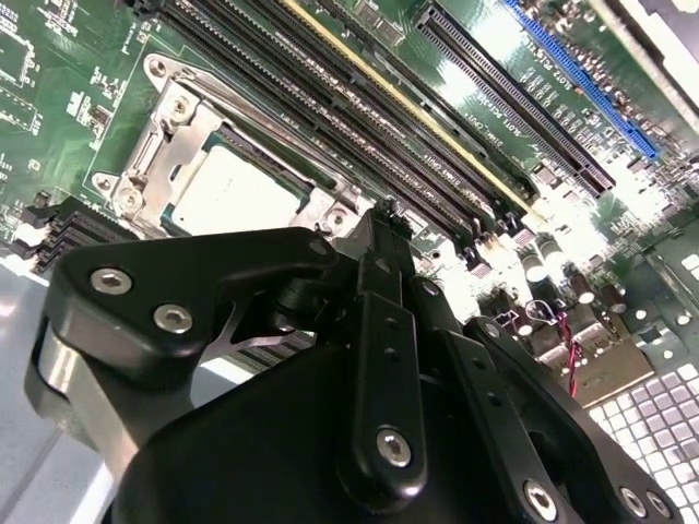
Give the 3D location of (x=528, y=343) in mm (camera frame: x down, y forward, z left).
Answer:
(40, 204, -85)

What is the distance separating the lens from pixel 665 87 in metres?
0.073

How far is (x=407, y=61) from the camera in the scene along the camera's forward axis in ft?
0.458

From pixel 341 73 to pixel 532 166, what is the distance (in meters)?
0.077

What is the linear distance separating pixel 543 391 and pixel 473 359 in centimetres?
2.2

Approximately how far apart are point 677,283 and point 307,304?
0.145 m

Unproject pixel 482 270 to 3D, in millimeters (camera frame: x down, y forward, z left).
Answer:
(4, 164, -51)

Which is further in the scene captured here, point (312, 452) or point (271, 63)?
point (271, 63)

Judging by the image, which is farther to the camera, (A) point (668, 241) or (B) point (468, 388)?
(A) point (668, 241)

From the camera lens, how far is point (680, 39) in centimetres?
7.1

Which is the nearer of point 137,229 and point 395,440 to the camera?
point 395,440

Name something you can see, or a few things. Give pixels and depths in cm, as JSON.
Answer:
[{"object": "cover", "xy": [180, 121], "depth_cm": 15.1}, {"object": "cpu", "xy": [235, 191], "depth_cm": 16.4}]

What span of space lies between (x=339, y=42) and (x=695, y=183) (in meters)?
0.137

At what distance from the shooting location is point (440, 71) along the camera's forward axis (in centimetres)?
14.1

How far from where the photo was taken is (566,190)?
0.531ft

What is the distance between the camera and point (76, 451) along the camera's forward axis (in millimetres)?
167

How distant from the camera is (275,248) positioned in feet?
0.338

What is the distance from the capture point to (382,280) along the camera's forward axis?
0.114m
